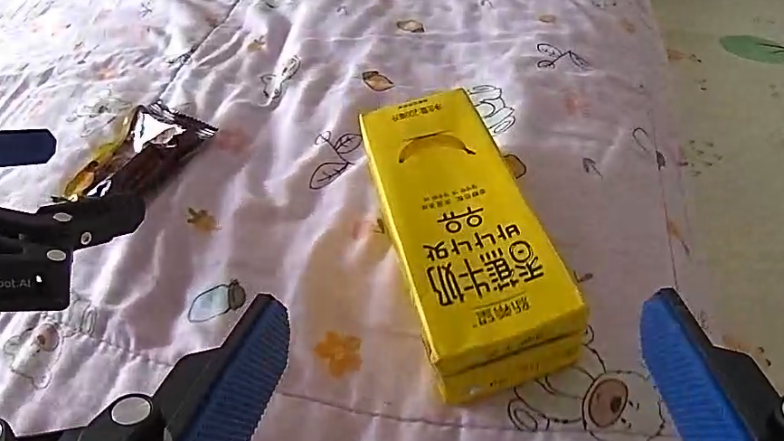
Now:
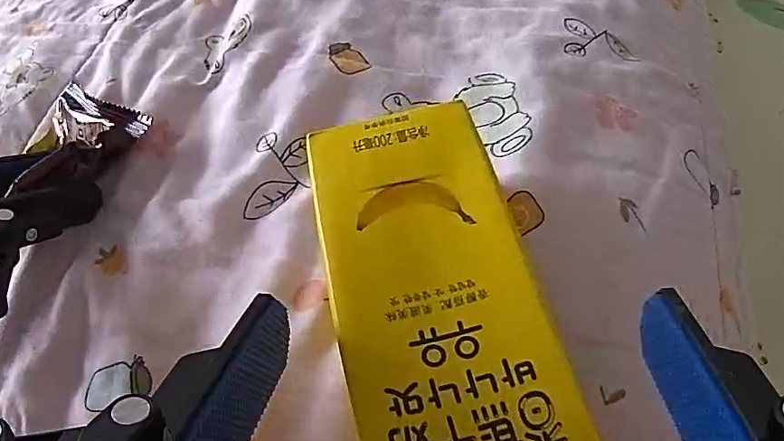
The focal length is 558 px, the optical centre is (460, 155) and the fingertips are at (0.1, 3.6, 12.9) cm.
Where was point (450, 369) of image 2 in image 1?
[464, 233]
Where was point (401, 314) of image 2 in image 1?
[430, 206]
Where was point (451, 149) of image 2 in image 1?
[458, 116]
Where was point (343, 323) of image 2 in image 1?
[395, 214]
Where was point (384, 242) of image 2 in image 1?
[417, 165]
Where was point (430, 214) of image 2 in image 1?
[448, 151]
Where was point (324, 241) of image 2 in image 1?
[378, 175]
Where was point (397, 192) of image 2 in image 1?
[424, 141]
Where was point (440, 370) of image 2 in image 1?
[458, 234]
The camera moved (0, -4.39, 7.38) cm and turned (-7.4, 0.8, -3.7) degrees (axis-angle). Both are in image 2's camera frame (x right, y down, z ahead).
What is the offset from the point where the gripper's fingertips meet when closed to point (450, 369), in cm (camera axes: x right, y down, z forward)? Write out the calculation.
Same point in image 1: (464, 233)
Lens distortion: small
Without the rotation = (464, 233) rotated by (7.4, -0.8, 3.7) degrees = (454, 160)
Disparity in y = 160 - 369 = -209 px
Pixels from centre = 160 - 155 = 5 px
Depth = (focal length · move down - pixels from centre · move ahead) / disparity = (558 · (-4.39) - 5 · 7.38) / (-209) = (-2449.62 - 36.9) / (-209) = -2486.52 / (-209) = 11.9 cm
Right of the camera ≈ -0.2 cm
Down from the camera ≈ 4.8 cm
Offset = (right, down, depth) - fingertips = (-0.2, 4.8, 11.9) - (0.1, 3.6, 12.9) = (-0.3, 1.2, -1.0) cm
Between the fingers? yes
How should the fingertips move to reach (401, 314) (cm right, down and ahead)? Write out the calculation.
Same point in image 1: (430, 206)
Lens distortion: small
Without the rotation = (430, 206) rotated by (7.4, -0.8, 3.7) degrees = (421, 132)
Disparity in y = 132 - 314 = -182 px
Pixels from centre = 132 - 155 = -23 px
Depth = (focal length · move down - pixels from centre · move ahead) / disparity = (558 · (-4.39) - (-23) · 7.38) / (-182) = (-2449.62 - (-169.74)) / (-182) = -2279.88 / (-182) = 12.5 cm
Right of the camera ≈ -1.4 cm
Down from the camera ≈ 3.7 cm
Offset = (right, down, depth) - fingertips = (-1.4, 3.7, 12.5) - (0.1, 3.6, 12.9) = (-1.5, 0.1, -0.4) cm
Between the fingers? yes
